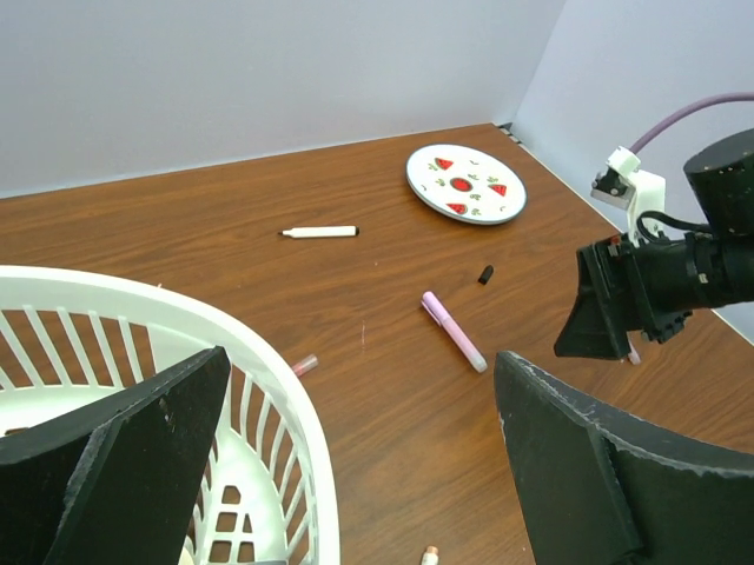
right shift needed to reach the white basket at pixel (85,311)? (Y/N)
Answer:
N.
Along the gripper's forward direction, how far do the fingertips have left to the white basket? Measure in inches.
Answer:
5.2 in forward.
